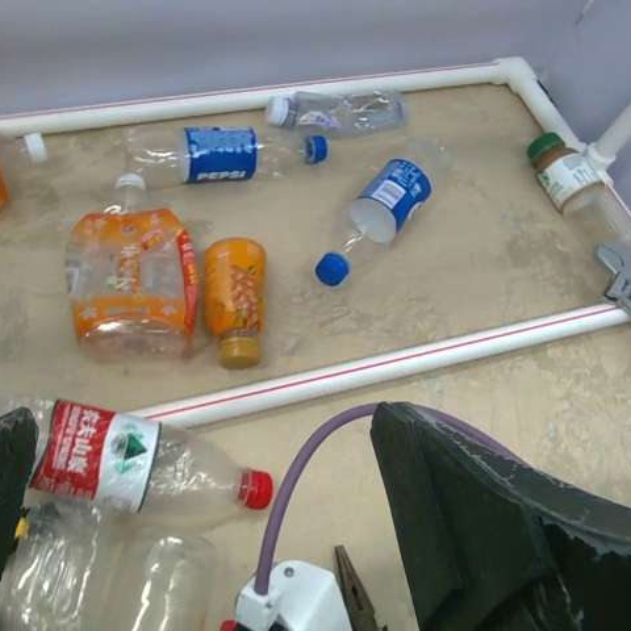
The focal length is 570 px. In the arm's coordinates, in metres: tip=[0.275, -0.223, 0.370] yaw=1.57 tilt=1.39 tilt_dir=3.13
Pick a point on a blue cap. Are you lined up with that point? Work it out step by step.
Blue cap: at (331, 270)
Where the gripper would land, going straight down: (186, 572)
Gap right in the image ≈ 0.127 m
Gap up in the image ≈ 0.278 m
Image right, in the arm's axes = (cos(yaw), sin(yaw)) = (cos(1.57), sin(1.57)) = (0.001, 1.000)
Image up, in the arm's axes = (-sin(yaw), cos(yaw)) = (-1.000, 0.001)
Move = gap right × image right + gap up × image up = 0.127 × (0.001, 1.000) + 0.278 × (-1.000, 0.001) = (-0.278, 0.127) m
New position = tip + move = (0.275, -0.223) + (-0.278, 0.127) = (-0.003, -0.096) m
Distance to move = √((-0.278)² + 0.127²) = 0.306 m
Lined up (within 0.02 m)? 0.306 ≥ 0.02, so no
